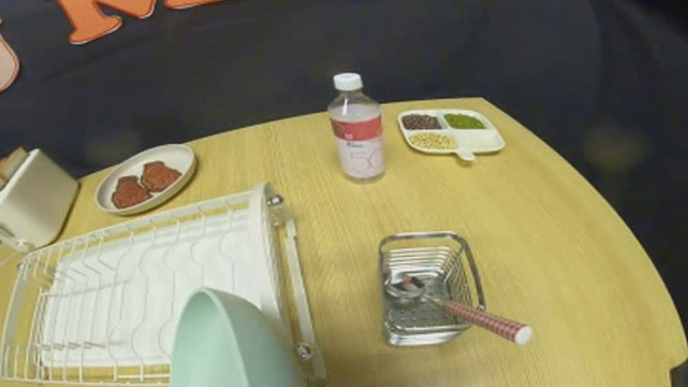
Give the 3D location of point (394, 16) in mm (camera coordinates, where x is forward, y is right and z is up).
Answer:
(577, 107, 384)

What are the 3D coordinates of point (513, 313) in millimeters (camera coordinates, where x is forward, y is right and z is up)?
(322, 185, -130)

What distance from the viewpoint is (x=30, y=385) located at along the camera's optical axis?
0.268m

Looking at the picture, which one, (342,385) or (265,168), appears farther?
(265,168)

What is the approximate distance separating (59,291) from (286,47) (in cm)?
60.6

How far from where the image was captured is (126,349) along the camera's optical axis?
1.013ft

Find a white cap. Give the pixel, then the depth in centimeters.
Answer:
(348, 83), 36.0 centimeters

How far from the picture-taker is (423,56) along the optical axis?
25.58 inches

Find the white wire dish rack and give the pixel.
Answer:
(125, 292)

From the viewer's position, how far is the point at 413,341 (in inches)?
11.77

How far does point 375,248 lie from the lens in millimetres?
403

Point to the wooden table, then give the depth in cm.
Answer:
(553, 249), 37.4 cm

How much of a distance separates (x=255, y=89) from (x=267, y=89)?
23mm

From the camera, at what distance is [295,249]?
0.396 metres

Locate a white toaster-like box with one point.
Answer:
(26, 197)

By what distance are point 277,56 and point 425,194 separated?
0.399 m

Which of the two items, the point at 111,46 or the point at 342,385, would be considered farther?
the point at 111,46

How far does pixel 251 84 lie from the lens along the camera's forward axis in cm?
64.4

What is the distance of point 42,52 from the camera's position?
448 mm

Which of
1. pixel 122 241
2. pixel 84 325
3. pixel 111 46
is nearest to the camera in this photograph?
pixel 84 325

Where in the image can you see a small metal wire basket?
[429, 286]

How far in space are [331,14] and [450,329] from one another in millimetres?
588
